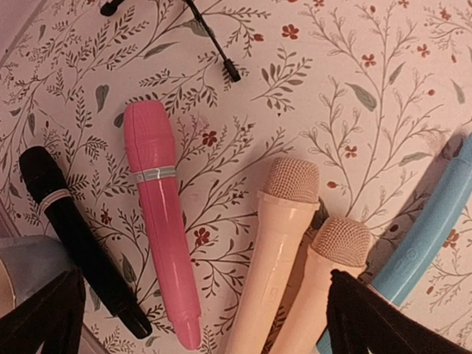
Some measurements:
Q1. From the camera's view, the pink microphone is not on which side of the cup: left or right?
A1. left

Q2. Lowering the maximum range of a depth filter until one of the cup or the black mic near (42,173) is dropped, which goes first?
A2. the black mic

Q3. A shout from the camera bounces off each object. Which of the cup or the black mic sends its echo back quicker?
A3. the cup

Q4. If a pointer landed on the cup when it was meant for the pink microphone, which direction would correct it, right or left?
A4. right

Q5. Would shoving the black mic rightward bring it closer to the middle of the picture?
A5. yes

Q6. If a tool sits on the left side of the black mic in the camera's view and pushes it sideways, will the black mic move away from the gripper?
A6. no

